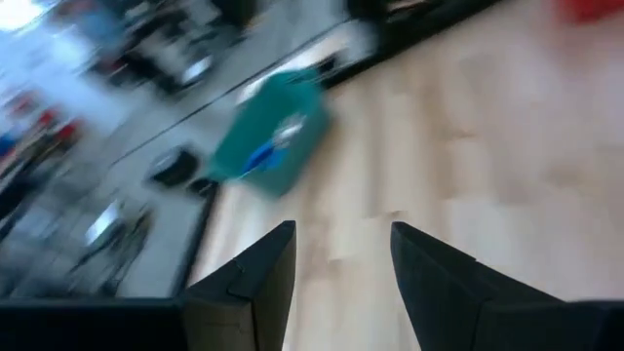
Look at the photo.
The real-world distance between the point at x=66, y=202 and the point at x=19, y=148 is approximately 694 mm.
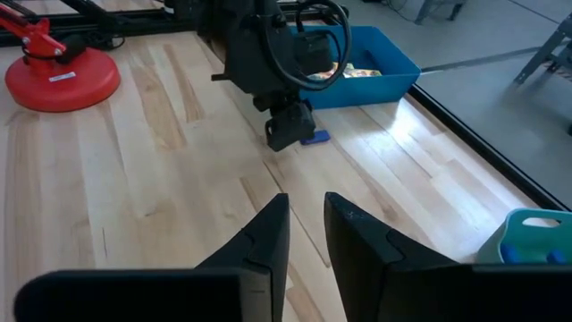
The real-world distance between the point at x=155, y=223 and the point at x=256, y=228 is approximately 300 mm.
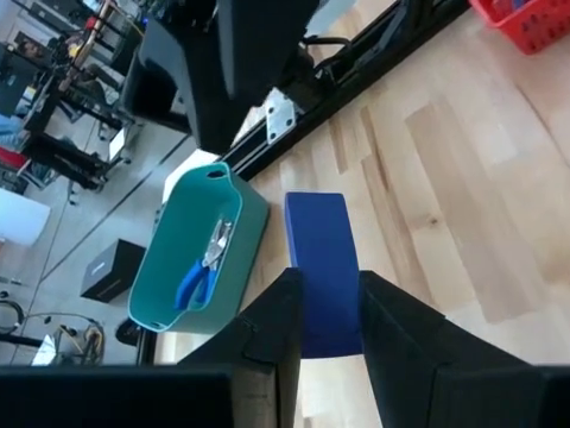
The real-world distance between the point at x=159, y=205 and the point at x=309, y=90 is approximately 2658 mm.
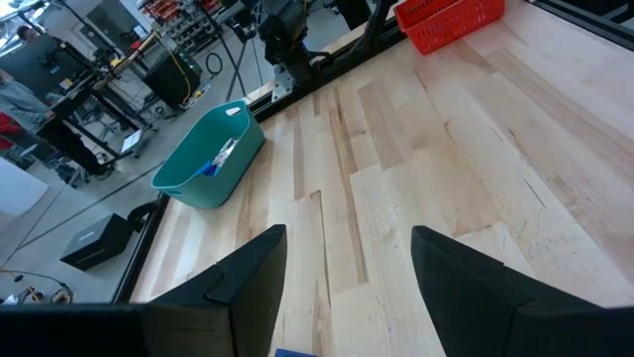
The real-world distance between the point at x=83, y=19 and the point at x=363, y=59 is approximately 4484 mm.
